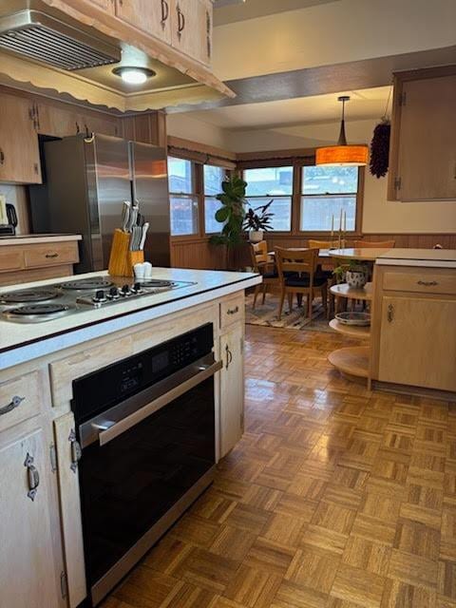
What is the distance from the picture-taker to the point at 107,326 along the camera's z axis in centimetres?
119

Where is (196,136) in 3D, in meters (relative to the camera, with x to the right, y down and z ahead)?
(-0.43, -2.25, 6.04)

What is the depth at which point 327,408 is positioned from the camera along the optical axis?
8.92 ft

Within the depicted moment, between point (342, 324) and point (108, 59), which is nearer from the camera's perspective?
point (108, 59)

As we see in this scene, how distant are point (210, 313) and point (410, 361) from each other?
167 centimetres

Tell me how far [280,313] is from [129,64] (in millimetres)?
3655

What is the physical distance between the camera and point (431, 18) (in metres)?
2.53

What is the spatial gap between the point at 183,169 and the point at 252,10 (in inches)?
125

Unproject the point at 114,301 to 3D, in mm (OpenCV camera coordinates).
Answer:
(-355, -7, 1404)

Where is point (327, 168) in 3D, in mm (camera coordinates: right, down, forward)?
(1424, -1942, 6445)

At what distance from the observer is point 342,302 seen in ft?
15.5

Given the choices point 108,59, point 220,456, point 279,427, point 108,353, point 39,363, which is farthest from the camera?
point 279,427

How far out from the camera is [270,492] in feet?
6.21

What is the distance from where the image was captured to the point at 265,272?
5.95m

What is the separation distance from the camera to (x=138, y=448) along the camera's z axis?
139cm

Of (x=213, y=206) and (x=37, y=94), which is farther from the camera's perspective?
(x=213, y=206)

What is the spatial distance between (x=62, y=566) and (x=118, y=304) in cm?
71

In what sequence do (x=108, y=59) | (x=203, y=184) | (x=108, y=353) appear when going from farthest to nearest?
(x=203, y=184)
(x=108, y=59)
(x=108, y=353)

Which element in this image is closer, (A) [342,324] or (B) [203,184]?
(A) [342,324]

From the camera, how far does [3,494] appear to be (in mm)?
984

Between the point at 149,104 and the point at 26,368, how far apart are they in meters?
1.46

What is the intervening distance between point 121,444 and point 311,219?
5.93m

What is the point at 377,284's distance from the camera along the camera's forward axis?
9.36 feet
